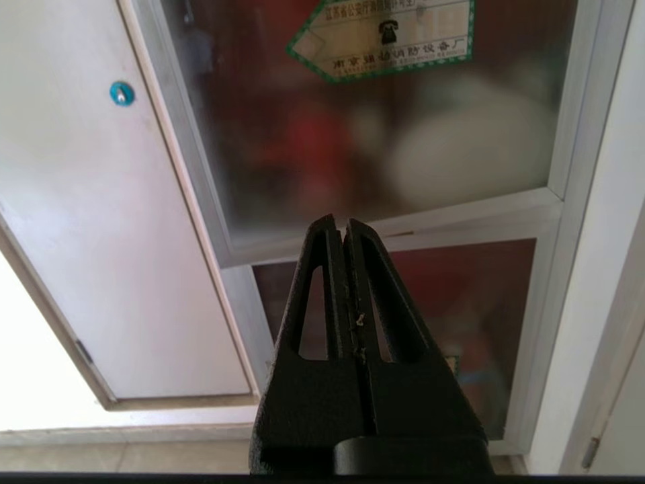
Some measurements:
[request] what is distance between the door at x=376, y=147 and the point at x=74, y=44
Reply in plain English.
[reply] About 64.1 cm.
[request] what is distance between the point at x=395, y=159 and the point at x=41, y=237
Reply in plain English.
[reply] About 94.0 cm.
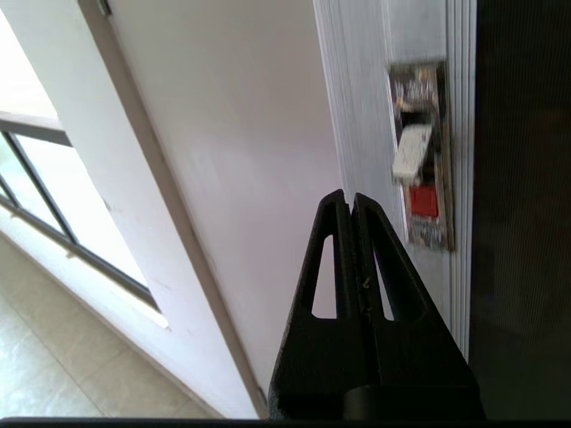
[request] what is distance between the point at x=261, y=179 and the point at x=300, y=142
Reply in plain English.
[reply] About 12.6 cm.
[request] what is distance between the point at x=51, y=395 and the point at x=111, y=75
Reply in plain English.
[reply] About 190.9 cm.
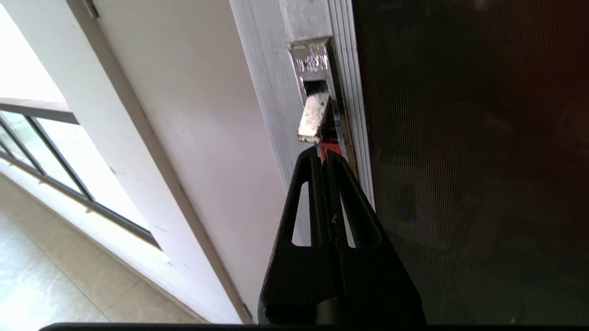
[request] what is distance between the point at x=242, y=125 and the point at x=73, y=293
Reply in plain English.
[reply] About 231.8 cm.
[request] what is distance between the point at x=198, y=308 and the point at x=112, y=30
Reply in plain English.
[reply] About 131.5 cm.
